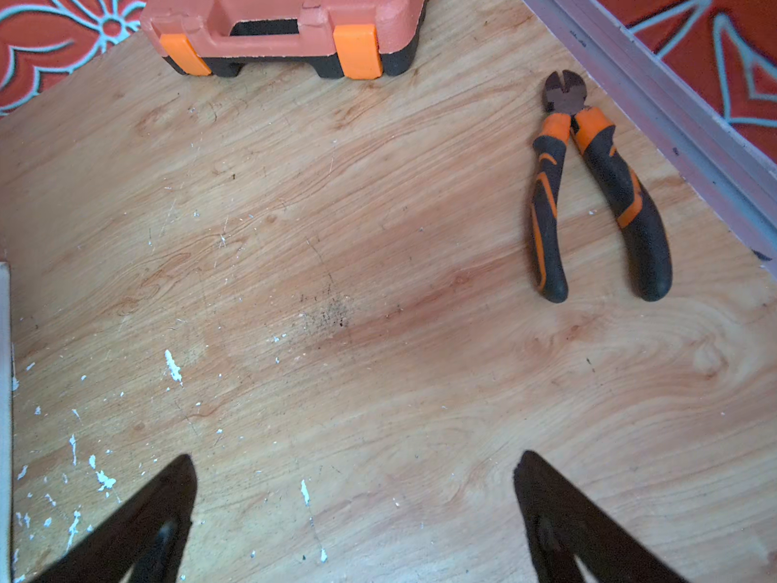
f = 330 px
The handle at column 631, row 203: left or right of the hand?
1. left 2. right

2

From the fingertips, how far forward (along the gripper axis) is the handle at column 631, row 203?
1. 0.130 m 2. 0.347 m 3. 0.212 m

1

How much should the hand move up or down, in its own frame, to line up with the orange tool case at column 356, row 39?
1. down by 0.133 m 2. up by 0.133 m

2

